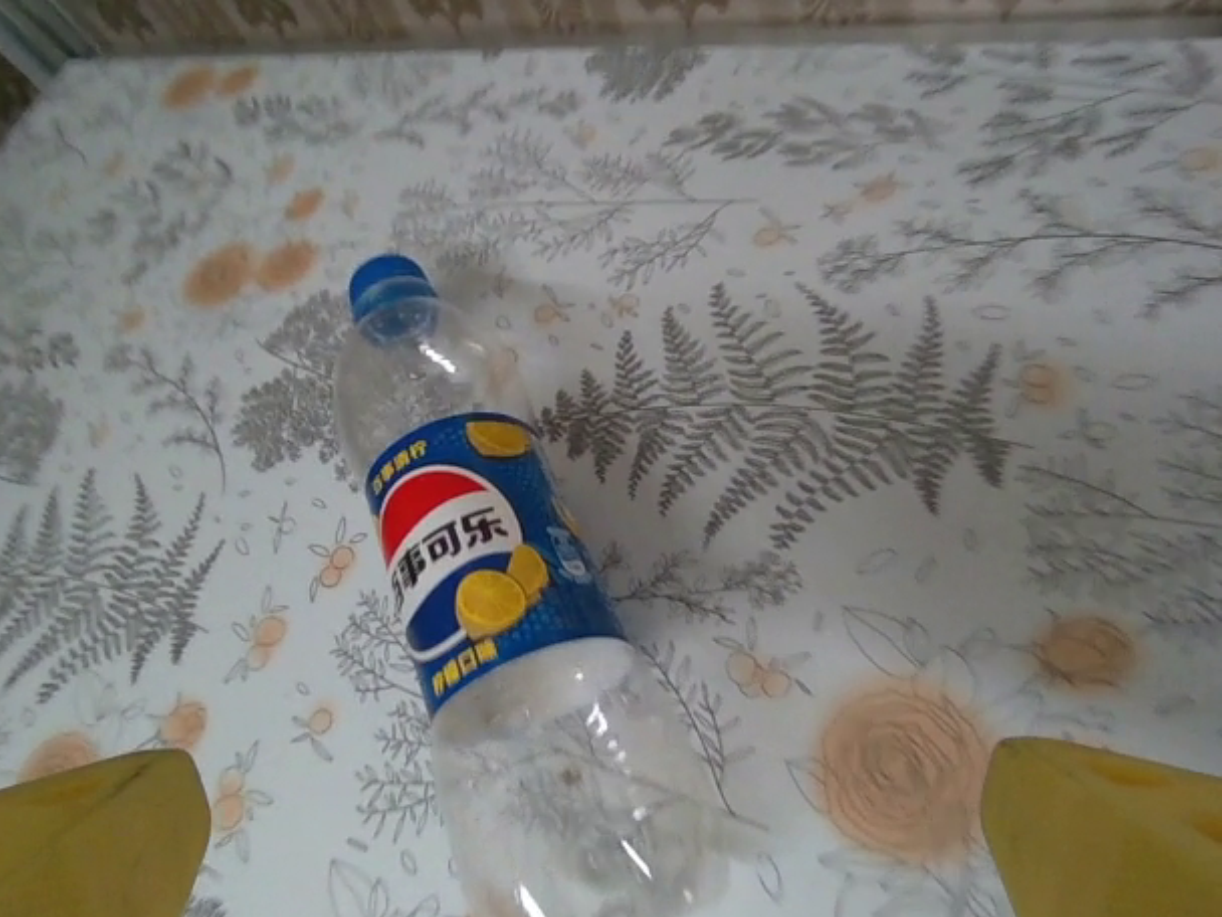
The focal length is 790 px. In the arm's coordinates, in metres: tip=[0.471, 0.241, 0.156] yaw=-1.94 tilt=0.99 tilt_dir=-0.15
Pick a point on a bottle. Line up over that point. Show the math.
Bottle: pixel (571, 783)
Going straight down, the gripper lands at: (752, 855)
Gap right in the picture ≈ -0.050 m
Gap up in the picture ≈ 0.020 m
Picture right, in the arm's axes = (cos(yaw), sin(yaw)) = (cos(-1.94), sin(-1.94)) = (-0.361, -0.933)
Picture up, in the arm's axes = (-sin(yaw), cos(yaw)) = (0.933, -0.361)
Move = gap right × picture right + gap up × picture up = -0.050 × (-0.361, -0.933) + 0.020 × (0.933, -0.361) = (0.037, 0.039) m
New position = tip + move = (0.471, 0.241) + (0.037, 0.039) = (0.508, 0.280) m
Distance to move = √(0.037² + 0.039²) = 0.054 m
Lined up to begin with (within 0.02 m)? 0.054 ≥ 0.02, so no
